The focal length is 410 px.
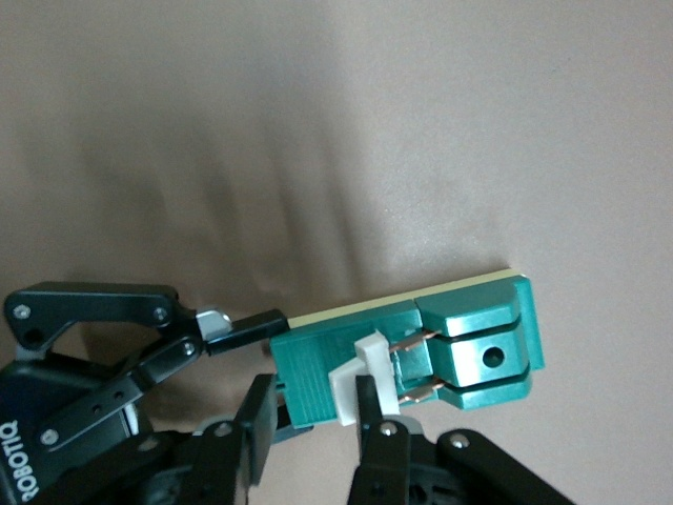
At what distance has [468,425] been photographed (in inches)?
8.39

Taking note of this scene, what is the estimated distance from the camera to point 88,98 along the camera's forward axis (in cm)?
19.0

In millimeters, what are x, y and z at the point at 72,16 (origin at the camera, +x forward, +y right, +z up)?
(185, -123, 109)

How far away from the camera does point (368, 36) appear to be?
7.30 inches

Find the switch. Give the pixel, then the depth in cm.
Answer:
[420, 352], 17.5 cm

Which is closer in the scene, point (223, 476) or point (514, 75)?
point (223, 476)

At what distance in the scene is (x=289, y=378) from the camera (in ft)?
0.591

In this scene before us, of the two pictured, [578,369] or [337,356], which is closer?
[337,356]

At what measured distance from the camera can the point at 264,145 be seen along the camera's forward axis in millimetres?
193

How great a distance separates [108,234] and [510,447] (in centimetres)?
23.4

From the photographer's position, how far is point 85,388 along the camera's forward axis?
0.521 feet

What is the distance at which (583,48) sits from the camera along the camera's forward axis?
0.606 feet

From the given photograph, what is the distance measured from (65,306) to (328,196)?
11.8 cm

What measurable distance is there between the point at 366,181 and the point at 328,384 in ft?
0.313

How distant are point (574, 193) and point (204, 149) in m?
0.179

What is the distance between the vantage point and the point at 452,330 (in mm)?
160

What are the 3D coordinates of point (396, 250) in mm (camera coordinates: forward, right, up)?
(200, 28, 2)

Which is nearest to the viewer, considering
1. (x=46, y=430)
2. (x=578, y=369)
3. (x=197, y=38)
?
(x=46, y=430)
